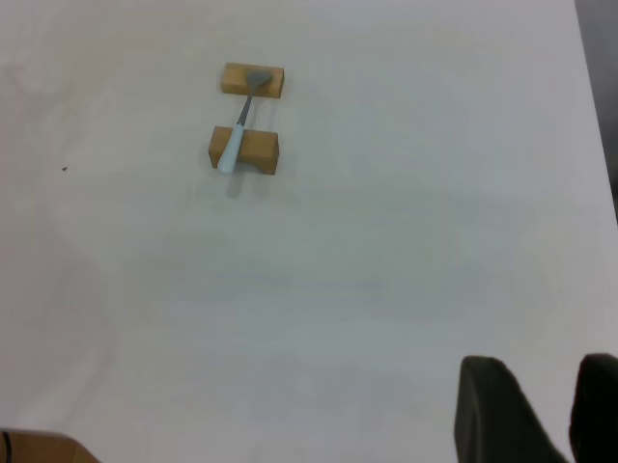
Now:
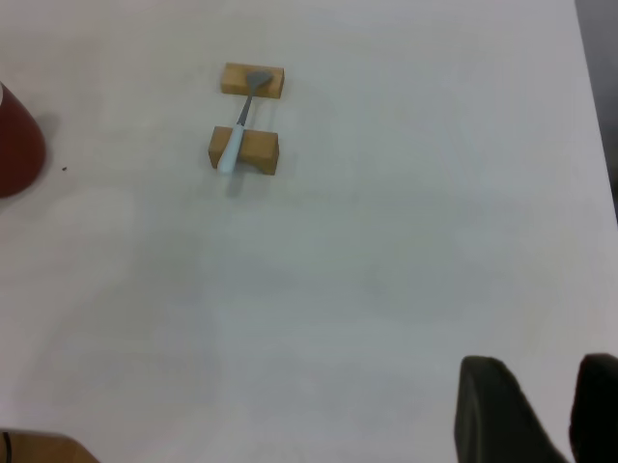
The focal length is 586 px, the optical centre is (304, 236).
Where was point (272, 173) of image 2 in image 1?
[272, 172]
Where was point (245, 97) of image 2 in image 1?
[245, 97]
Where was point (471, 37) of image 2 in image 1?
[471, 37]
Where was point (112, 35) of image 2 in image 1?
[112, 34]
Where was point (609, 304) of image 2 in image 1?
[609, 304]
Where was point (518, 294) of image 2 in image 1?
[518, 295]
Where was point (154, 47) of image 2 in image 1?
[153, 47]
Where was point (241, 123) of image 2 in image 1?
[241, 123]
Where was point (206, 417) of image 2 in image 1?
[205, 417]
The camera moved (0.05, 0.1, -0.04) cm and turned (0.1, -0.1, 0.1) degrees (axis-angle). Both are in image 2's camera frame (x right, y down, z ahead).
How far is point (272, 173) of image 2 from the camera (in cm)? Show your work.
Same point in image 1: (272, 172)
Lens distortion: small
With the camera's turn undone = (272, 172) rotated by (-0.1, 0.1, -0.1) degrees = (273, 173)
Disparity in x = 273 - 272 = 1 px, too small to triangulate
Depth by eye ~ 56.8 cm
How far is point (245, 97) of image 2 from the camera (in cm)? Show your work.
Same point in image 1: (245, 97)
Lens distortion: small
With the camera's turn undone = (245, 97) rotated by (-0.1, 0.1, -0.1) degrees = (246, 98)
Disparity in x = 246 - 245 = 1 px, too small to triangulate
Depth by eye ~ 61.8 cm
